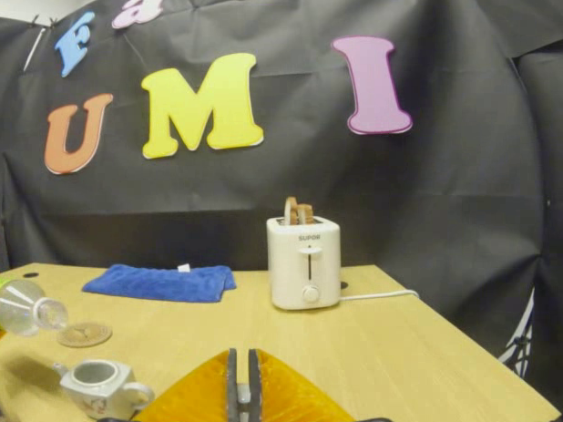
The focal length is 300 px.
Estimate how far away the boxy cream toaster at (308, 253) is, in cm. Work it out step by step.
Real size: about 12.8 cm
Opposite edges: (267, 255), (340, 252)
Size in pixels = sqrt((340 - 267)^2 + (255 - 252)^2) = 73 px
Depth = focal length * real size / size in pixels = 300 * 12.8 / 73 = 52.6 cm
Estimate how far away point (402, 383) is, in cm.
26.1
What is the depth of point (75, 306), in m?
0.564
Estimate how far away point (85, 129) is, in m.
0.900
